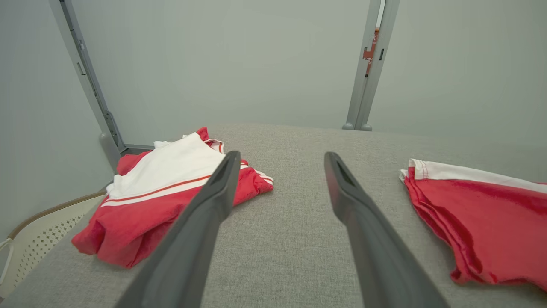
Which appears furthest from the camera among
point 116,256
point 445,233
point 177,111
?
point 177,111

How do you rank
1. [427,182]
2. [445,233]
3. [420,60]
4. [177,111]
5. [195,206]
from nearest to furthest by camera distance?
[195,206]
[445,233]
[427,182]
[420,60]
[177,111]

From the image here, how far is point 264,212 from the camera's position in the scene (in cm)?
24.3

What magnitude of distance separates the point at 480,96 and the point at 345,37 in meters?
0.503

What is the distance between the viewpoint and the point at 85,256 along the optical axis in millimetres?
201

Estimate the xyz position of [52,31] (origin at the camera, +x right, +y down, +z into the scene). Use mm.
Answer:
(-533, -281, 462)

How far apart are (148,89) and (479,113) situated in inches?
46.98

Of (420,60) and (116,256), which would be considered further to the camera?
(420,60)

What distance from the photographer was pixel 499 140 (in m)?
0.736

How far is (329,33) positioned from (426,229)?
0.599 m

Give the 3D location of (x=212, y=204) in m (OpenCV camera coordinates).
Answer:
(-0.022, 0.020, 0.075)

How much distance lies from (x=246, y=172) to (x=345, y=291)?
0.528ft

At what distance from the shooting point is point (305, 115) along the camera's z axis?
771 mm

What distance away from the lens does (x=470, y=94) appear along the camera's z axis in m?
0.670

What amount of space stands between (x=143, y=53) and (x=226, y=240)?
0.767 metres

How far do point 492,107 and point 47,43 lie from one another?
1.305 meters

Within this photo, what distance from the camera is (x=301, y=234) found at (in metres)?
0.220

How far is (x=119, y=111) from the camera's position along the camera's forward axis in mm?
834

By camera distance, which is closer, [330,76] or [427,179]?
[427,179]

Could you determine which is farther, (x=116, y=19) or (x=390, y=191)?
(x=116, y=19)

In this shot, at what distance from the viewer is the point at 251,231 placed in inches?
8.79

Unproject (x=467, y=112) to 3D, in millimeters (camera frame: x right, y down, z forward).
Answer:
(667, -124, 702)

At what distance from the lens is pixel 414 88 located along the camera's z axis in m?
0.684
